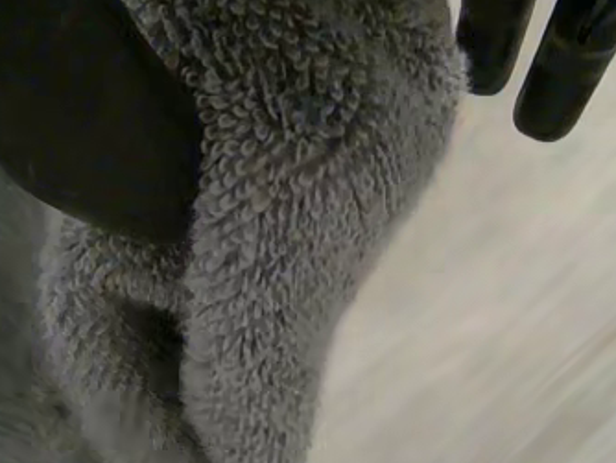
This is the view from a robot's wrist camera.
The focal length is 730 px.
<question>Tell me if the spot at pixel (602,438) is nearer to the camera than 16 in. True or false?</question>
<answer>False</answer>
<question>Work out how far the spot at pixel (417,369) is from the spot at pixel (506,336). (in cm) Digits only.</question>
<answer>8.2</answer>
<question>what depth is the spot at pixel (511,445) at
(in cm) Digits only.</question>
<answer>57.8</answer>
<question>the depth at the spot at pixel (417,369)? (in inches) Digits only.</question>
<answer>25.6</answer>
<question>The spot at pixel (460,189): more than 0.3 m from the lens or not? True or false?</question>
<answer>True</answer>
